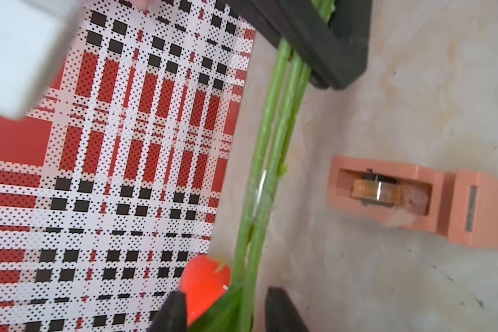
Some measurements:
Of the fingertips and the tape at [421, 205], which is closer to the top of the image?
The tape at [421, 205].
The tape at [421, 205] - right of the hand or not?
Yes.
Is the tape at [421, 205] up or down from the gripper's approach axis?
Down.
